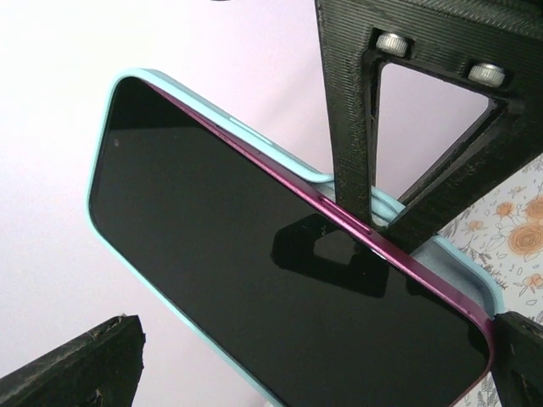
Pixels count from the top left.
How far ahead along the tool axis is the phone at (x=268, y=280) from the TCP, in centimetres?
2.0
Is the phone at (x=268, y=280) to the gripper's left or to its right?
left
